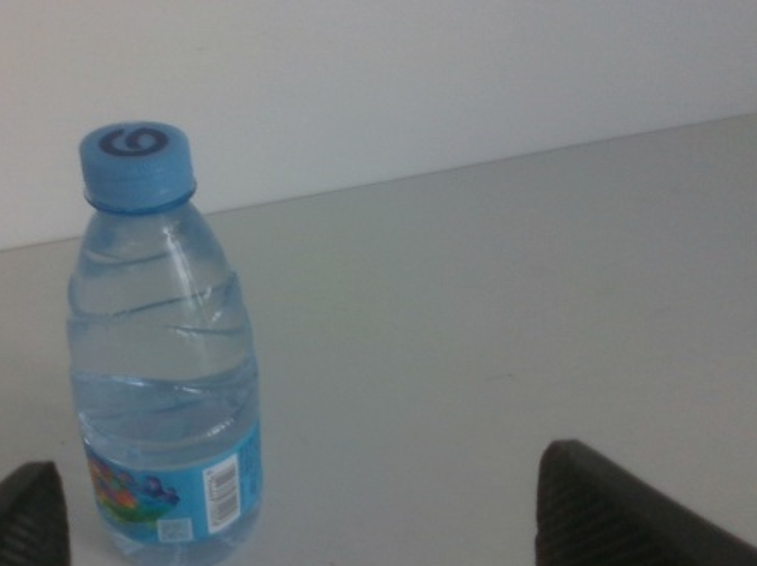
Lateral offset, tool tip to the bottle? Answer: 42 mm left
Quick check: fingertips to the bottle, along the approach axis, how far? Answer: 127 mm
